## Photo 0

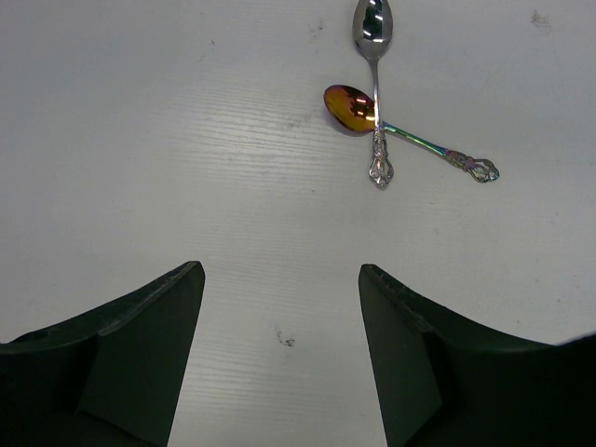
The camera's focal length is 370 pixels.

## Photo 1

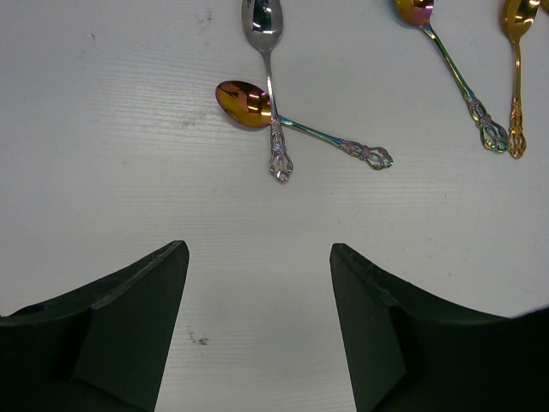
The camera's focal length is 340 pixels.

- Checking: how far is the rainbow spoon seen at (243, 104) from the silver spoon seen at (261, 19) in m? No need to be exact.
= 0.07
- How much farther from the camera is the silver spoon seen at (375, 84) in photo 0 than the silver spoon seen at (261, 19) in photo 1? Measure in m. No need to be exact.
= 0.04
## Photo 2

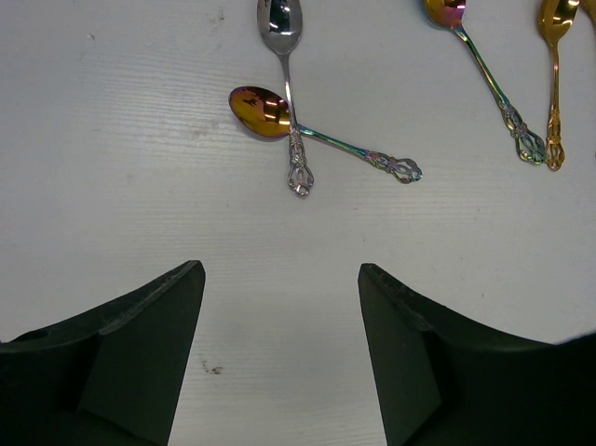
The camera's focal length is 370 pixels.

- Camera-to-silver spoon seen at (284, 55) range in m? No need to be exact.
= 0.28
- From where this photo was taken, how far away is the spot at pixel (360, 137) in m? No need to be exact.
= 0.29
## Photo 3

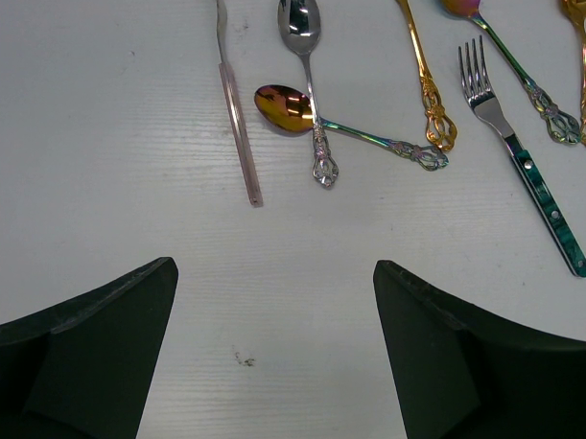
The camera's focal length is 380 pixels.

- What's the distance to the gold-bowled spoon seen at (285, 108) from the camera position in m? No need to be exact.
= 0.29
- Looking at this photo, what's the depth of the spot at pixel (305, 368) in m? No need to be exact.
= 0.29
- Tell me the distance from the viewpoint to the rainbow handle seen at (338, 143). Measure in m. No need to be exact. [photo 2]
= 0.29
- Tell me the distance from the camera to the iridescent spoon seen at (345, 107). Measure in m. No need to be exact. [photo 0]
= 0.29
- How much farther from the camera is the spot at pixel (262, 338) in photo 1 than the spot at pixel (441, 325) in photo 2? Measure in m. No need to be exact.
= 0.21
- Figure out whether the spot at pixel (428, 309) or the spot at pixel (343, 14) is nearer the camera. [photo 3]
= spot at pixel (428, 309)
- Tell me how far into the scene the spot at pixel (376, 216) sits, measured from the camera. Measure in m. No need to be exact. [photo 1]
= 0.30
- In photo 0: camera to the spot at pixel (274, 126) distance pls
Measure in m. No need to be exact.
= 0.31
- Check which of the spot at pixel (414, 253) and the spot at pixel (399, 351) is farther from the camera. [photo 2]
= spot at pixel (414, 253)
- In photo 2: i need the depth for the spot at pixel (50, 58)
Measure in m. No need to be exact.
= 0.26
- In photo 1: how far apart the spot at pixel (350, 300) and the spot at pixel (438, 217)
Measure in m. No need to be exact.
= 0.23
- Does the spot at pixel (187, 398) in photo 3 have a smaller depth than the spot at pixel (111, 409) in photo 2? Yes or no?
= No
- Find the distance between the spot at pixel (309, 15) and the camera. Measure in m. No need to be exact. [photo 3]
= 0.30
